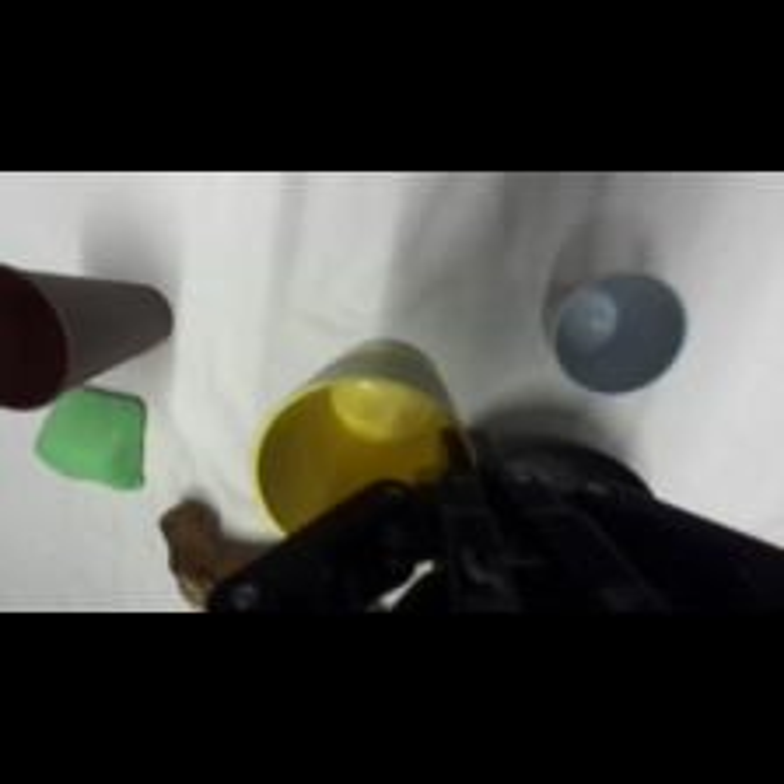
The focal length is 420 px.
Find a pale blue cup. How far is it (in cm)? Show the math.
Location: (617, 330)
Opposite edges: (554, 334), (684, 334)
Size in the image = 684 - 554 = 130 px
Actual size ~ 9.2 cm
Distance = focal length * actual size / size in the image = 420 * 9.2 / 130 = 29.7 cm
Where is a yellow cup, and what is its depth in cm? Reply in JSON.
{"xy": [351, 446], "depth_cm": 20.5}
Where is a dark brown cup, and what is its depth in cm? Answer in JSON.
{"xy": [78, 330], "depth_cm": 26.0}
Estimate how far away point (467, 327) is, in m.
0.347
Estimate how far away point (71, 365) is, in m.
0.257
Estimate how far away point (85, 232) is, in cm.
36.4
